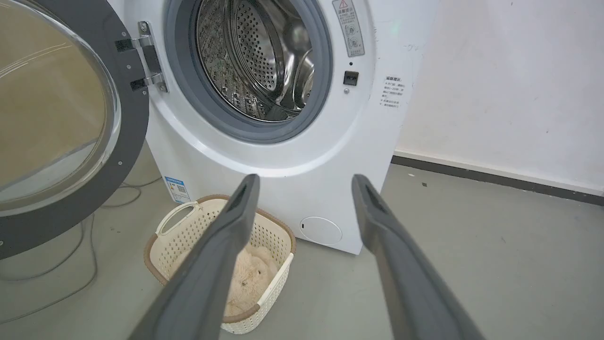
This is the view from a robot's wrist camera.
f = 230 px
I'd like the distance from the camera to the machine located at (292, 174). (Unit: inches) Roughly 20.7 in.
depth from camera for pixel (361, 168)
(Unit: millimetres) Roughly 456 mm.
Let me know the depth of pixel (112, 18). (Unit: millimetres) Roughly 385 mm.
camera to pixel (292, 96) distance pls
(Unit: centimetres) Roughly 83.9 cm.
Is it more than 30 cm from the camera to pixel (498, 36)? Yep.
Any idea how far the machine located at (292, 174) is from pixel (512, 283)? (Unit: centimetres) Roughly 66.6 cm.
